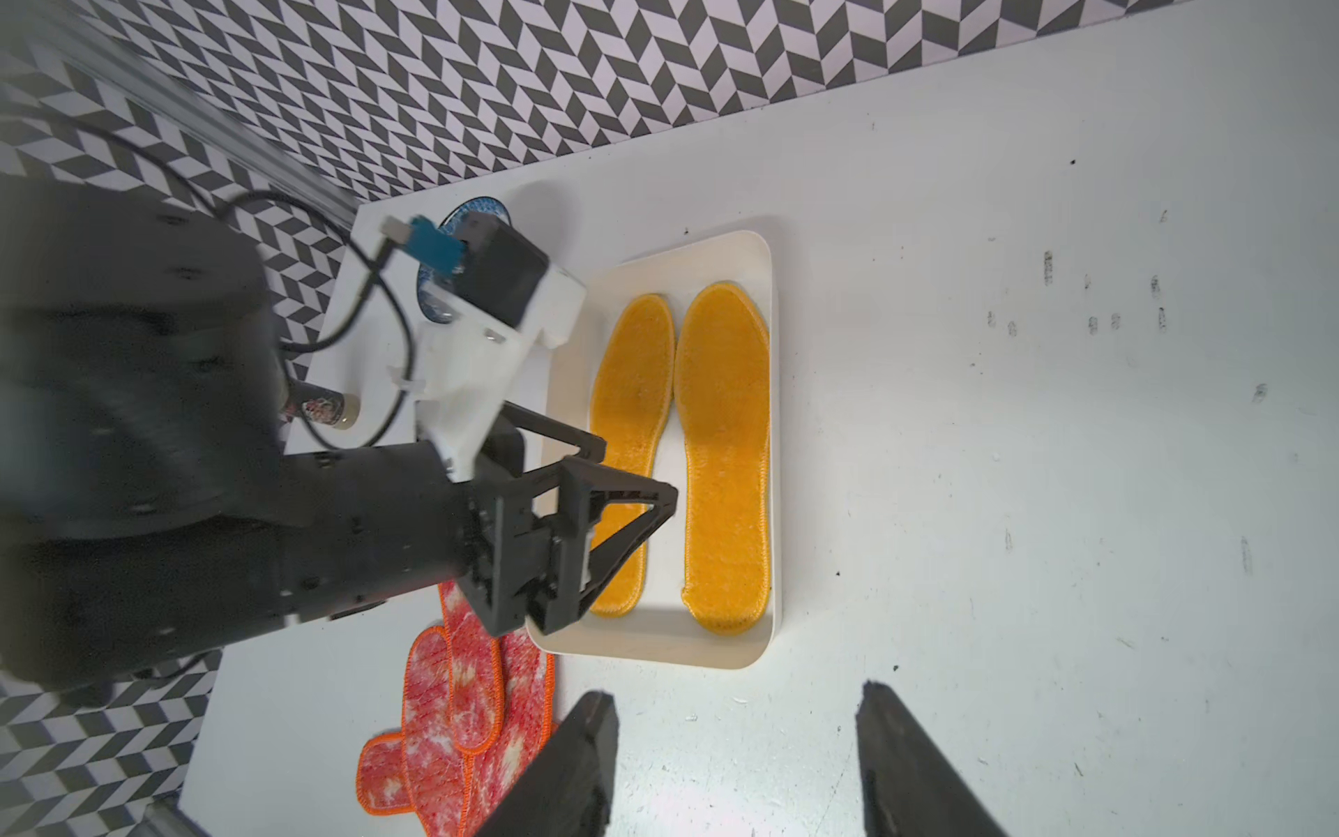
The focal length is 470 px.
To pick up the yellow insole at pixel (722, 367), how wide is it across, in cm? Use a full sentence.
A gripper closing on the yellow insole at pixel (722, 367) needs an opening of about 5.7 centimeters.

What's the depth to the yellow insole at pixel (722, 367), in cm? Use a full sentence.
Looking through the camera, the yellow insole at pixel (722, 367) is about 33.9 centimeters away.

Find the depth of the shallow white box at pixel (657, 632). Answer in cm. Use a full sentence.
The shallow white box at pixel (657, 632) has a depth from the camera of 31.9 centimeters.

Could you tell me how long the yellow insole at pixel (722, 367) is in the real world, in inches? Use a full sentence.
The span of the yellow insole at pixel (722, 367) along its longest direction is 9.2 inches.

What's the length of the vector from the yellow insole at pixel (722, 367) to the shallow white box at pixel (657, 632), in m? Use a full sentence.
A string stretched from the yellow insole at pixel (722, 367) to the shallow white box at pixel (657, 632) would measure 0.178 meters.

